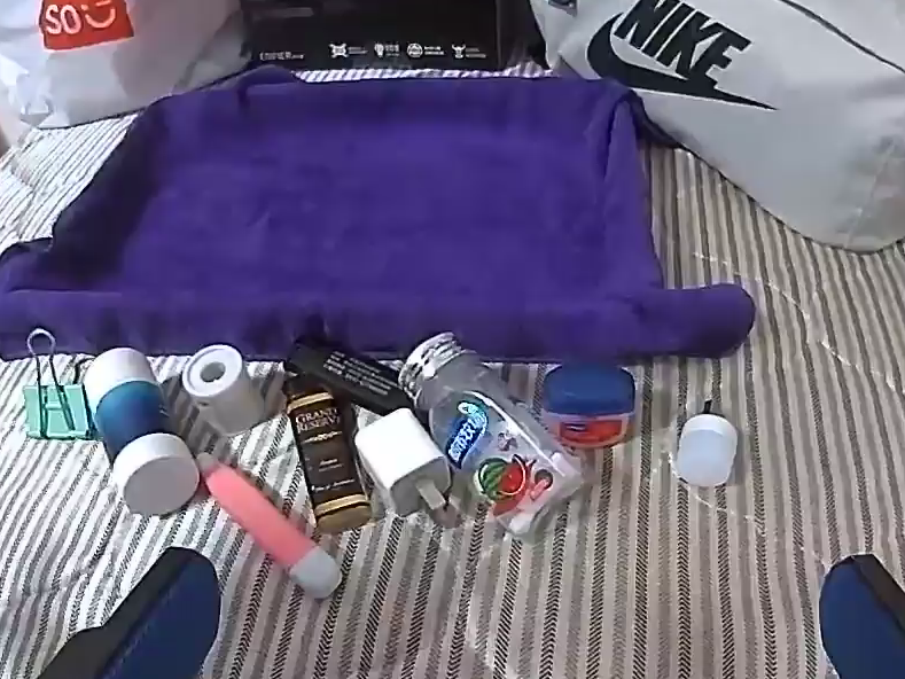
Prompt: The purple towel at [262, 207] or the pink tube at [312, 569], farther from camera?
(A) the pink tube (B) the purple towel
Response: B

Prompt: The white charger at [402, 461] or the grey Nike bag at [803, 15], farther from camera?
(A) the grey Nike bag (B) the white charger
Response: A

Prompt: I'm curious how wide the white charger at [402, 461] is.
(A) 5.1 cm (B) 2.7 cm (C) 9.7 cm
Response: B

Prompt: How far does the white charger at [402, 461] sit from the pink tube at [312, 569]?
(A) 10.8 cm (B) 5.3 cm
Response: B

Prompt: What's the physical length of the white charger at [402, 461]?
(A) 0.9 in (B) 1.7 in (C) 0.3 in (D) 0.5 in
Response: B

